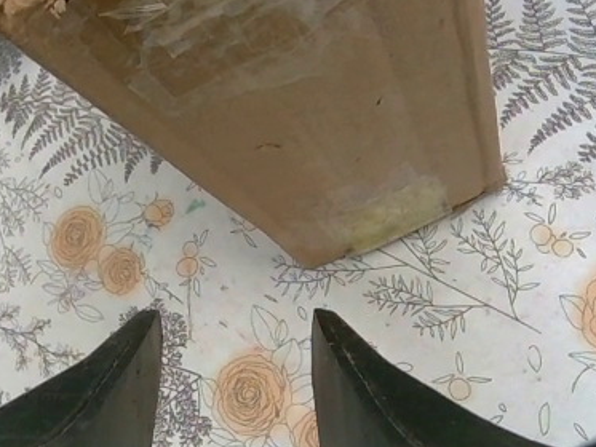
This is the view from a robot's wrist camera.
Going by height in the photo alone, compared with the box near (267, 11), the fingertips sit lower.
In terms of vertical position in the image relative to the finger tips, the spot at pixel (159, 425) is further down.
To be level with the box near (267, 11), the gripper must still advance 5.0 cm.
